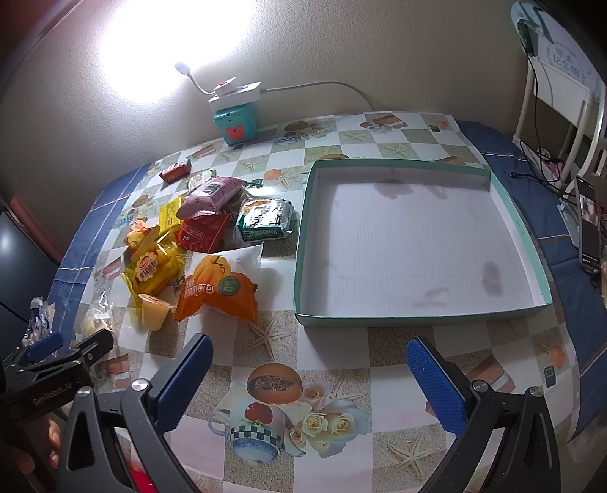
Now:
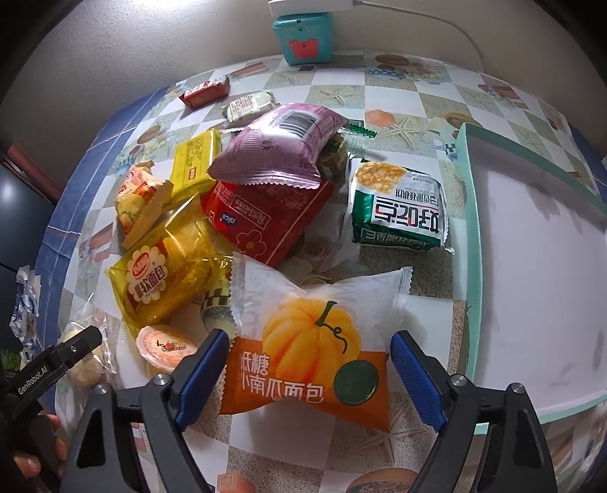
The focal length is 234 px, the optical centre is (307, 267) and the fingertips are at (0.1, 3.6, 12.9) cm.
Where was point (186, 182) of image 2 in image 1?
[167, 226]
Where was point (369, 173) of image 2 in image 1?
[249, 206]
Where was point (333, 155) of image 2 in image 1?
[237, 202]
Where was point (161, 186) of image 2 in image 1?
[153, 227]
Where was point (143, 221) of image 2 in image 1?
[143, 246]
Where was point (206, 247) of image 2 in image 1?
[176, 252]
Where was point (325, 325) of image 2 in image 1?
[216, 263]
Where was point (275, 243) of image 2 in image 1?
[208, 246]
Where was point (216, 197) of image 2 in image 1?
[181, 229]
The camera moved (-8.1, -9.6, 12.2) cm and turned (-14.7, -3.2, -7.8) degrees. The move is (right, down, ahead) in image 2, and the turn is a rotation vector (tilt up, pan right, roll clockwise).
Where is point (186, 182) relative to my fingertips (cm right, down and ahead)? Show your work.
Same point in image 1: (167, 226)
Lens distortion: too large to triangulate
Depth ≈ 17.2 cm
Right of the camera ≈ -10.4 cm
Down from the camera ≈ -7.3 cm
From the fingertips = (right, down, depth) − fingertips = (-10.4, -7.3, 17.2) − (0.1, 3.6, 12.9) = (-10.5, -10.9, 4.3) cm
If I closed now, would that point be between the fingertips? no
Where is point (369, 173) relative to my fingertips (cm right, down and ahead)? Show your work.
Same point in image 1: (249, 206)
Lens distortion: too large to triangulate
Depth ≈ 13.5 cm
Right of the camera ≈ 3.9 cm
Down from the camera ≈ -5.9 cm
From the fingertips = (right, down, depth) − fingertips = (3.9, -5.9, 13.5) − (0.1, 3.6, 12.9) = (3.8, -9.5, 0.6) cm
If I closed now, would that point be between the fingertips? no
